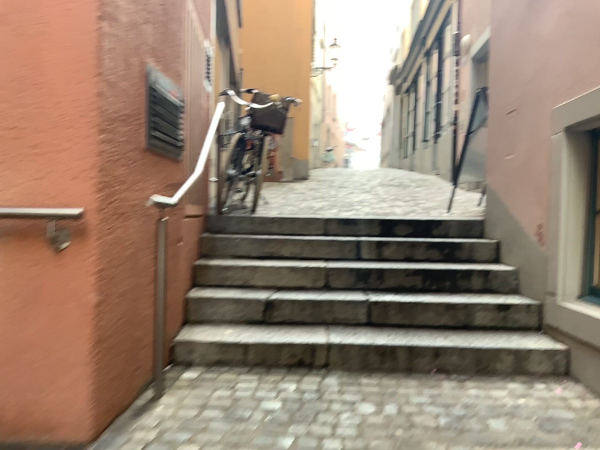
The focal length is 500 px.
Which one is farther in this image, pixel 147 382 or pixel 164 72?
pixel 164 72

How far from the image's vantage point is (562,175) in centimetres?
275

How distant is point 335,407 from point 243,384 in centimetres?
47

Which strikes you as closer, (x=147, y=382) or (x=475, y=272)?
(x=147, y=382)

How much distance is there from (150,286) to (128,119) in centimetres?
76

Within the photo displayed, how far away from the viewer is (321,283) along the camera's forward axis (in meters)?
3.32

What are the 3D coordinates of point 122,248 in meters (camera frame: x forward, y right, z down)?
(2.04, -0.70, 0.09)

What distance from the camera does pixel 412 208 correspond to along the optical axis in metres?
4.70

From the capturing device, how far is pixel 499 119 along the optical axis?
3.66 metres

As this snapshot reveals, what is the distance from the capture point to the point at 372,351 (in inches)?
107

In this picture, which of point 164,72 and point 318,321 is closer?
point 164,72

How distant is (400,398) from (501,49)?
2.68 metres

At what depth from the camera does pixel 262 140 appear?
15.2ft

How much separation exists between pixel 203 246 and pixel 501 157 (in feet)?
7.36

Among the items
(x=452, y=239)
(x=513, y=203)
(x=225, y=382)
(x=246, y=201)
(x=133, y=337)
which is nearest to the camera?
(x=133, y=337)

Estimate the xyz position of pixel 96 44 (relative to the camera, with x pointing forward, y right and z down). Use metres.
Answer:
(1.80, -0.71, -0.65)

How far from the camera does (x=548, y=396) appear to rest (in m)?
2.31

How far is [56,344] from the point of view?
70.6 inches

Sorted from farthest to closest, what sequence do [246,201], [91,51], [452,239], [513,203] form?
[246,201] → [452,239] → [513,203] → [91,51]

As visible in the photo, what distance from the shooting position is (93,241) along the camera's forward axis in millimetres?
1820

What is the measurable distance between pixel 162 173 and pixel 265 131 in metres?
2.24

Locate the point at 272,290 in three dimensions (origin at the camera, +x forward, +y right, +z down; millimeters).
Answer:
(3258, -151, 425)

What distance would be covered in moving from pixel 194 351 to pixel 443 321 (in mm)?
1471
